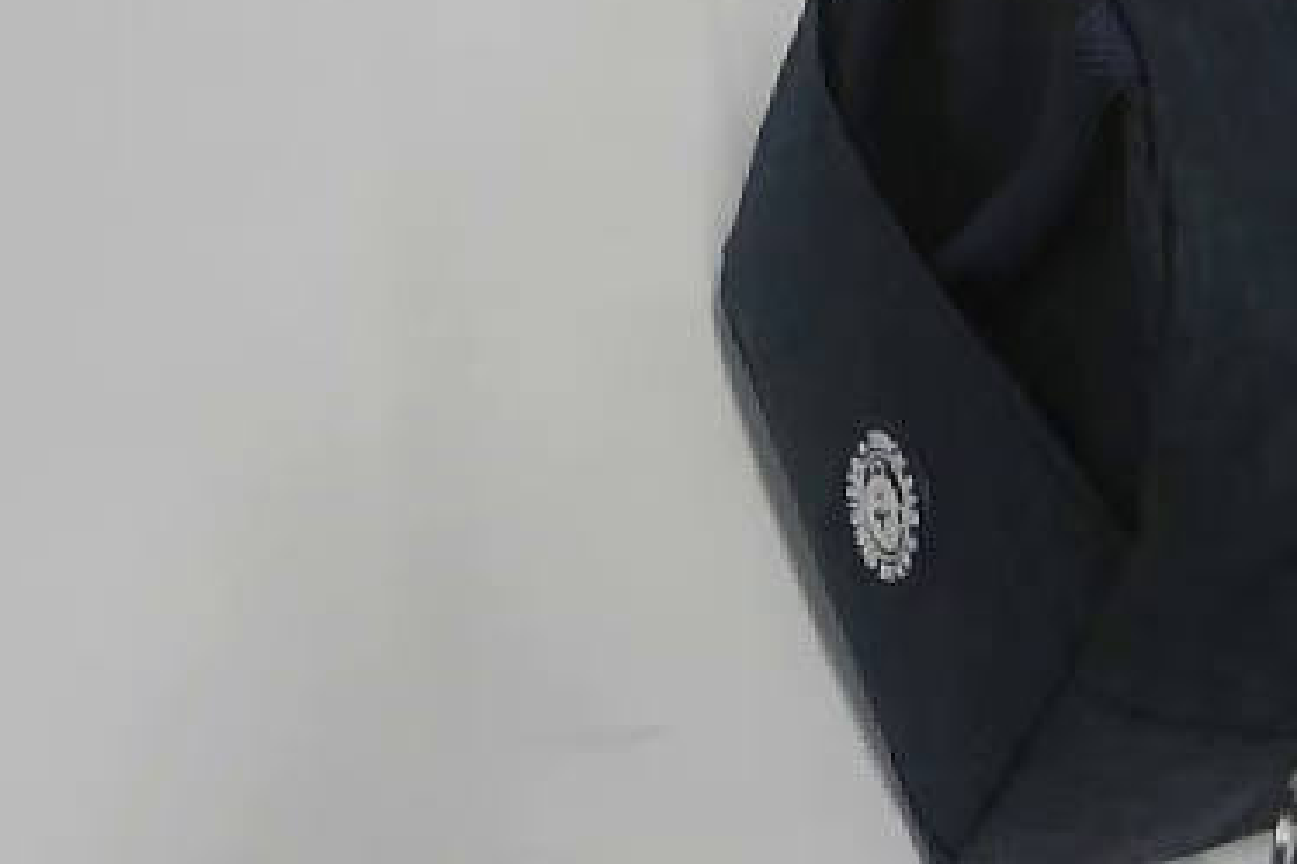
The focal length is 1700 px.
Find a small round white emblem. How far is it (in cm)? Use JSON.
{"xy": [889, 501], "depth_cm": 38.0}
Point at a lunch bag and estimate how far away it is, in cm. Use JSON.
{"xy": [1160, 348], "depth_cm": 26.5}
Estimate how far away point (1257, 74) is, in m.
0.284
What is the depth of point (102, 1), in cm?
61.7
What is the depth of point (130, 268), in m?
0.521
